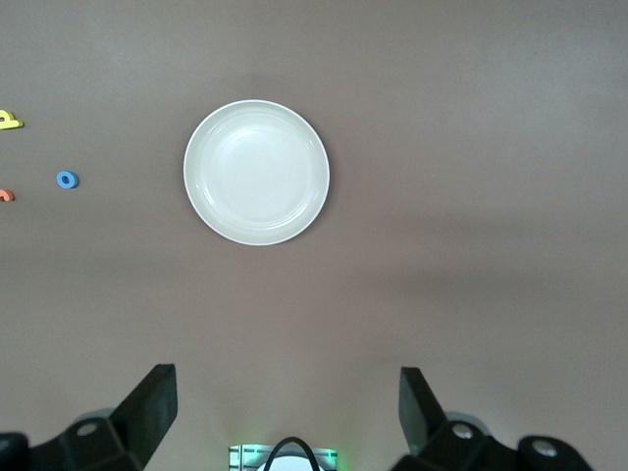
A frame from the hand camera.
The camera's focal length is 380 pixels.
1. If you measured from the camera, would point (208,36) or point (324,264) be closer?
Point (208,36) is the nearer one.
2. What is the distance between the camera and point (575,235), in centimetres?
Depth: 56.9 cm.
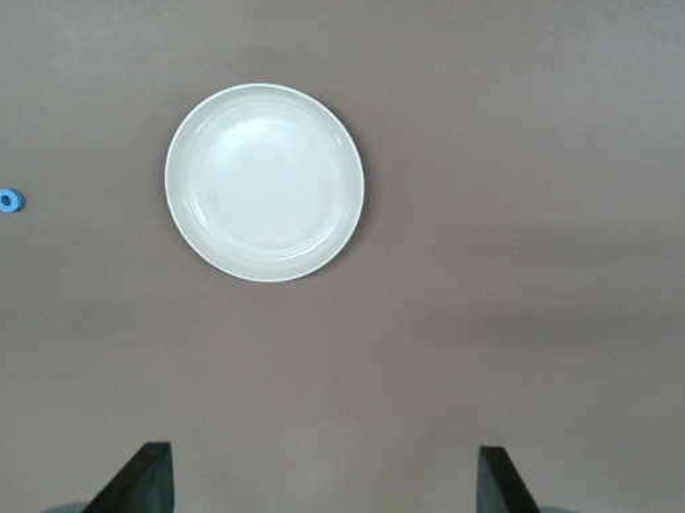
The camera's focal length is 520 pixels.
3. What is the distance between the camera and point (440,149), in centimetres?
Depth: 53.2 cm.
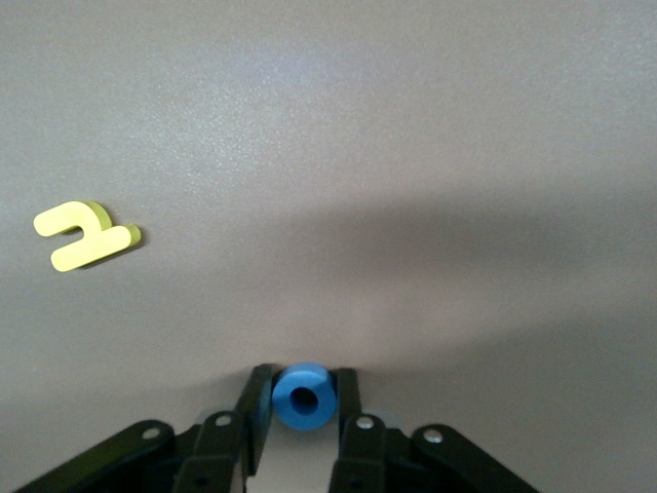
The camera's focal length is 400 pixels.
4. What is the distance between the camera and point (604,52), in centimetres?
Depth: 13.2 cm.
